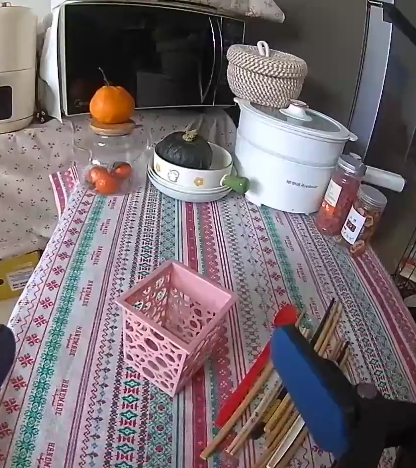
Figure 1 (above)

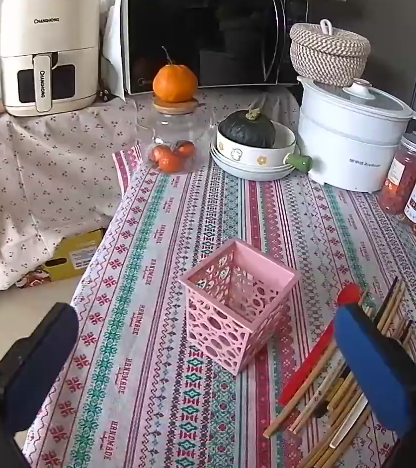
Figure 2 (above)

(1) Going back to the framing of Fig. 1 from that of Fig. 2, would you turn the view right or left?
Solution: right
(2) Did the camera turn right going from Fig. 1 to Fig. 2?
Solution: no
